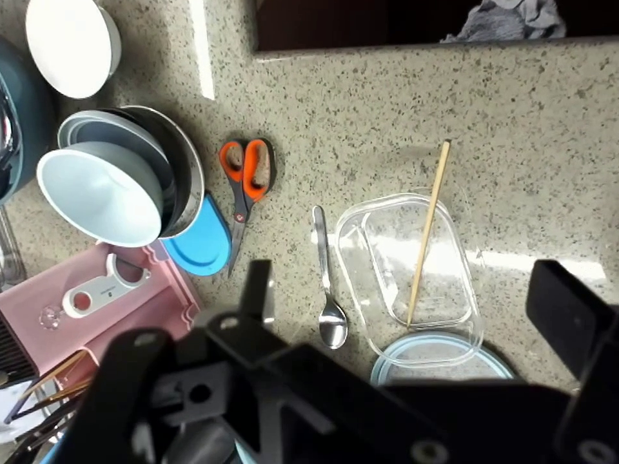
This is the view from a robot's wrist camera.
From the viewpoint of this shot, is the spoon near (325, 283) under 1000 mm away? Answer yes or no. yes
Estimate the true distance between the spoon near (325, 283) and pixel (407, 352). 132 mm
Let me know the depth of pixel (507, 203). 485 mm
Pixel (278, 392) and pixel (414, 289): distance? 450 mm
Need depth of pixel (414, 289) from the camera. 522 mm
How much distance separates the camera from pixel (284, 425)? 98 mm
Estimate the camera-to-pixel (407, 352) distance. 585 mm
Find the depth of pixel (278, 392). 90 mm
